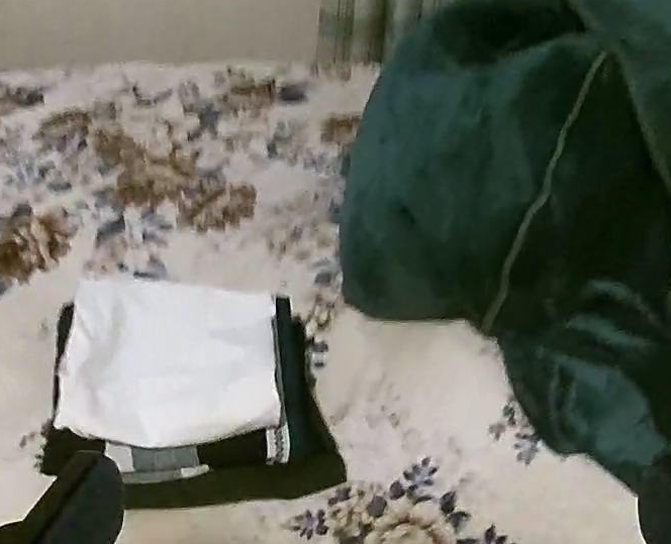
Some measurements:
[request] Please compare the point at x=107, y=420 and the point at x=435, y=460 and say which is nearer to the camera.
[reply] The point at x=107, y=420.
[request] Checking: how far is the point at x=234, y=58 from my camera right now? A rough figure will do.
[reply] 141cm.
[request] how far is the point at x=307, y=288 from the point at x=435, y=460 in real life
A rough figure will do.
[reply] 27cm.
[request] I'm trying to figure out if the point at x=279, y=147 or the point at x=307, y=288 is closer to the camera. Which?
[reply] The point at x=307, y=288.
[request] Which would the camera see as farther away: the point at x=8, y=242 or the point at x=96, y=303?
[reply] The point at x=8, y=242.
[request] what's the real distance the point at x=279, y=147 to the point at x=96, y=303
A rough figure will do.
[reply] 49cm.
